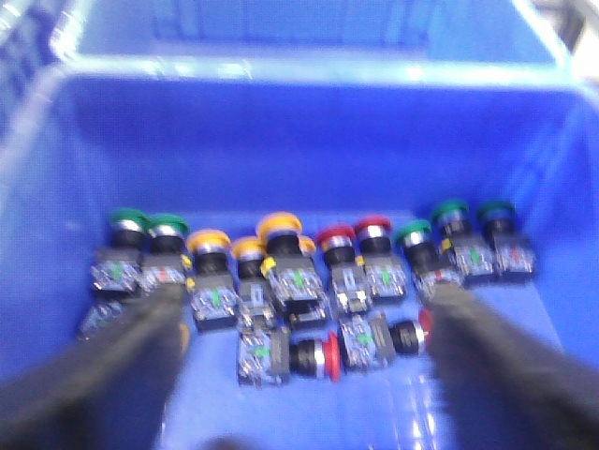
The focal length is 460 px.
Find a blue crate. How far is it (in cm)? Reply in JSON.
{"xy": [498, 32], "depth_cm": 49.4}
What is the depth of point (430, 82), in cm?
36.3
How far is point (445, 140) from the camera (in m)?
0.41
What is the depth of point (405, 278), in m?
0.40
